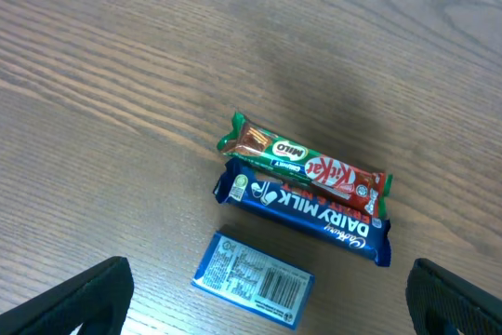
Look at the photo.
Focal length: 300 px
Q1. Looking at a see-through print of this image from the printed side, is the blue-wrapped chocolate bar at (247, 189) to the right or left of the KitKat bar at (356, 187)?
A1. left

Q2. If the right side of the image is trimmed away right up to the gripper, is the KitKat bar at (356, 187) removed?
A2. yes

